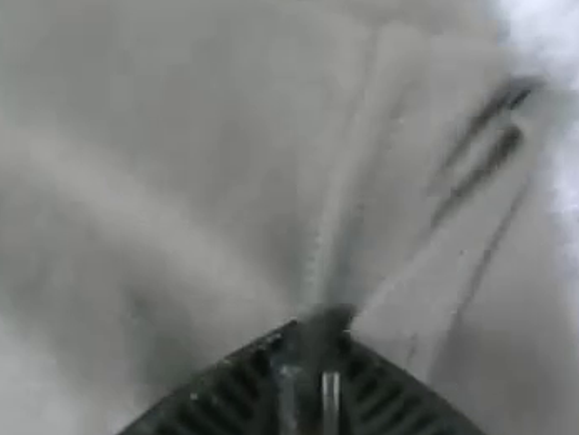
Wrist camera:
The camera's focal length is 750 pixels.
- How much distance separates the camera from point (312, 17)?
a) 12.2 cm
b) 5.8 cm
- a) 12.2 cm
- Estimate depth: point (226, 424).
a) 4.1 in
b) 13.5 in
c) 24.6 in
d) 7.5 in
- a) 4.1 in
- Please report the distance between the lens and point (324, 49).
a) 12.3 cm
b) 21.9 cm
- a) 12.3 cm
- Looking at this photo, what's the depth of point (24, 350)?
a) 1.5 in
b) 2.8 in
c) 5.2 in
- c) 5.2 in
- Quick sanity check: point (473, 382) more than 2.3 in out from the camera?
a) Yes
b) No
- a) Yes
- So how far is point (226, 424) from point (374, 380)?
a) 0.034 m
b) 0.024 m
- b) 0.024 m
